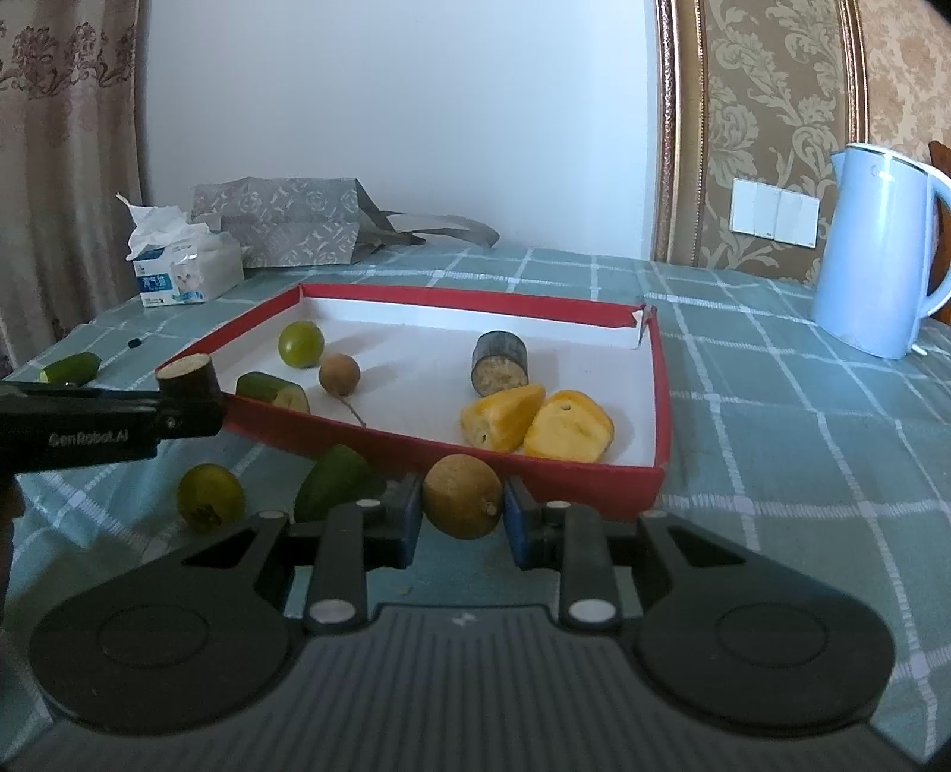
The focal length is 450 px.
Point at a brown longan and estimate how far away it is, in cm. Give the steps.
Location: (462, 496)
Edges: (452, 537), (472, 456)
Apparent span = sqrt((472 - 452)^2 + (537 - 456)^2) = 83 px
Physical span ≈ 2.5 cm
Depth = focal length * physical span / apparent span = 450 * 2.5 / 83 = 13.6 cm
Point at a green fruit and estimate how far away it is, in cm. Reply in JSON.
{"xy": [210, 496], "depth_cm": 16.4}
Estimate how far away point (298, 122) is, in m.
0.781
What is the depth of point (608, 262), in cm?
58.2
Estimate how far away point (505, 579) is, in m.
0.166
